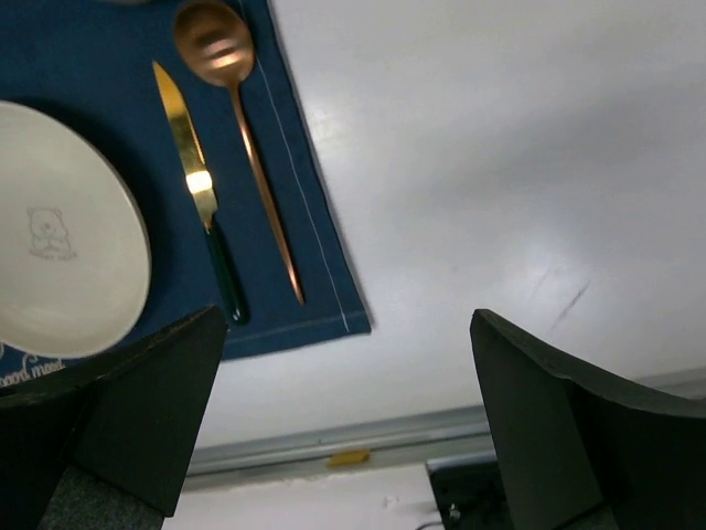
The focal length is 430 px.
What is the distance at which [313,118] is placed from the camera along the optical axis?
292mm

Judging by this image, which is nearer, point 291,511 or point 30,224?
point 30,224

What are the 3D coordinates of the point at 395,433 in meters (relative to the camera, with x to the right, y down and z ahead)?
(0.028, 0.147, 0.370)

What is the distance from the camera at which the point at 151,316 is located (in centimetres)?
35.7

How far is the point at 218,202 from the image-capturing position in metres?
0.32

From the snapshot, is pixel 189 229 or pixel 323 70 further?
pixel 189 229

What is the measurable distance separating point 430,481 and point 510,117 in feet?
0.99

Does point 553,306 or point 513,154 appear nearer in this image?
point 513,154

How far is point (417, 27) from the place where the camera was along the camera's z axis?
0.875 feet

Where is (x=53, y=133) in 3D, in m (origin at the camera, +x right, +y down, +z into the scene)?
(-0.214, -0.089, 0.296)

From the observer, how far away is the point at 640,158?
0.28 m

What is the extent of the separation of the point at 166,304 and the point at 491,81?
0.29m

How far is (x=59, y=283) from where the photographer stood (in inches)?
13.95

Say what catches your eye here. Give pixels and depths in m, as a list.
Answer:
- placemat [320, 277]: 0.327 m
- spoon [248, 145]: 0.296 m

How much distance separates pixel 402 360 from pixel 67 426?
0.29m

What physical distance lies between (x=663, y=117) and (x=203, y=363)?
29.6 centimetres

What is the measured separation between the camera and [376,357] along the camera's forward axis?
1.138 ft

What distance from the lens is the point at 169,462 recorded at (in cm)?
10.9
